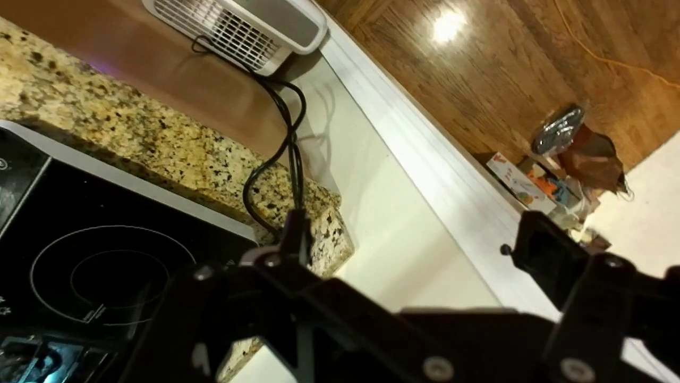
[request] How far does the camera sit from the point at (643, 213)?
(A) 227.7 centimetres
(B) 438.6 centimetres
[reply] A
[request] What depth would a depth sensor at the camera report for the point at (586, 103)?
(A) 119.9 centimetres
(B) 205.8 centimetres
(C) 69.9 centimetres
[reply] B
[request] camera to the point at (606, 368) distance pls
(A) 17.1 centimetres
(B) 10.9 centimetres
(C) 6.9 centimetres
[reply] C
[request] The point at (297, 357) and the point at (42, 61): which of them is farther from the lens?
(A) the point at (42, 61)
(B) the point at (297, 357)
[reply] A
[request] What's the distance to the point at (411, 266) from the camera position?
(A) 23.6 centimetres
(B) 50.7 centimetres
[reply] B
